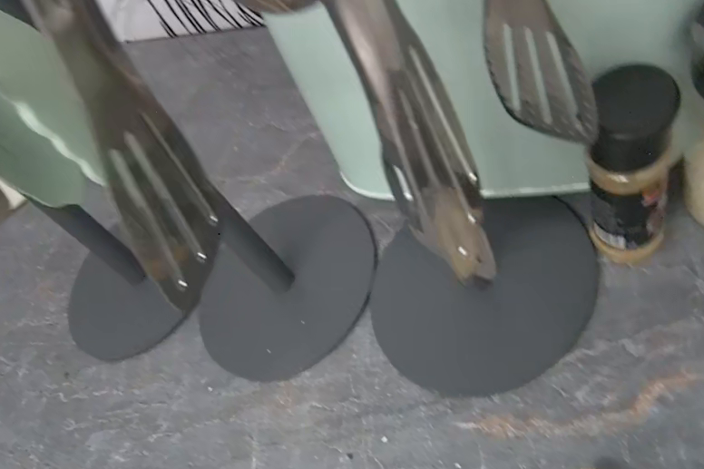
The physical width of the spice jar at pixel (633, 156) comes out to 1.5 inches.
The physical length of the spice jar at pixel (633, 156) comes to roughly 4.1 inches.
